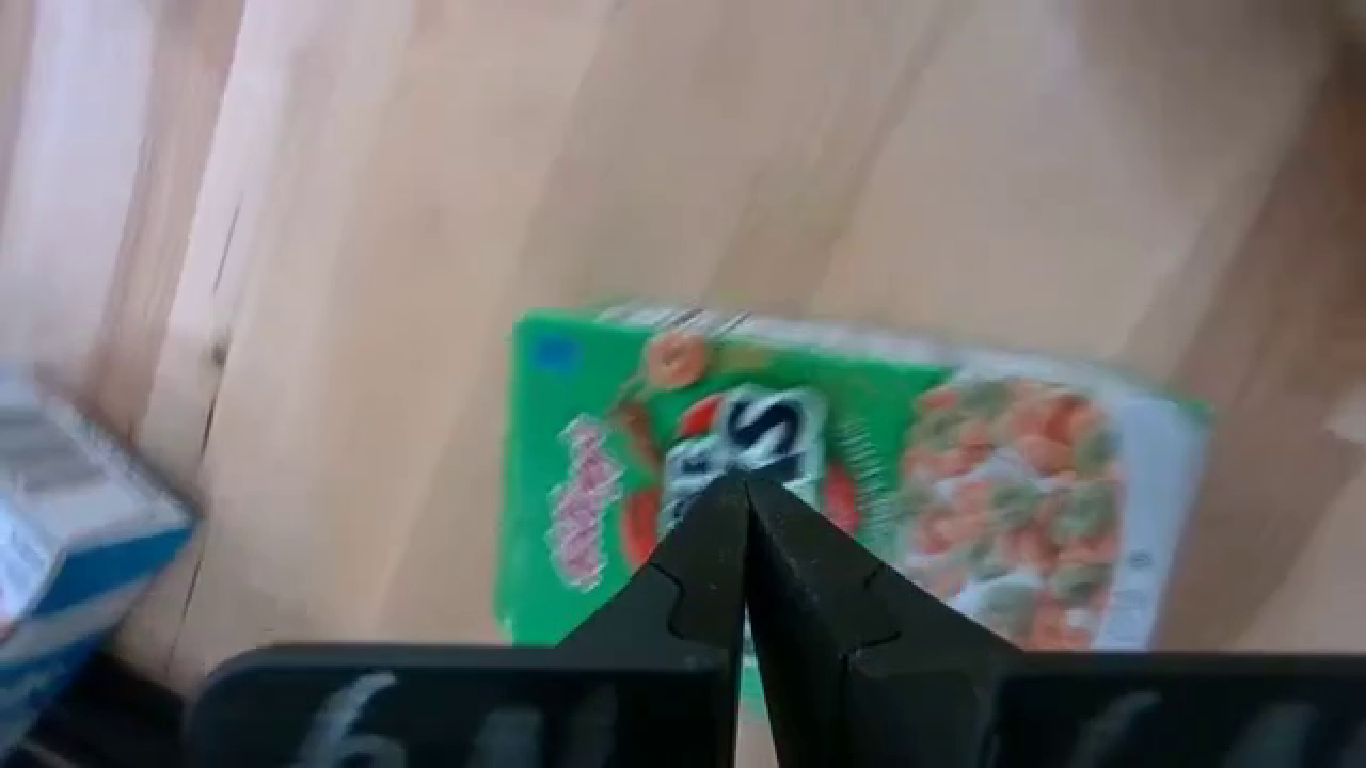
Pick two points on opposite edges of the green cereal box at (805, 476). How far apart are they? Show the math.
Real size ≈ 13.4 cm
Endpoints: (506, 473), (1195, 481)
Size in pixels = √((1195 − 506)² + (481 − 473)²) = 689 px
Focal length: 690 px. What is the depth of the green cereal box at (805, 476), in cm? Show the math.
Distance from the camera = focal length × real size / size in pixels = 690 × 13.4 / 689 = 13.4 cm
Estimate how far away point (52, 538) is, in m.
0.163
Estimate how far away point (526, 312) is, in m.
0.179
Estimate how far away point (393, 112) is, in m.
0.175
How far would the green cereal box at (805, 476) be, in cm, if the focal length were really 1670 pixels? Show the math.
Distance from the camera = focal length × real size / size in pixels = 1670 × 13.4 / 689 = 32.5 cm
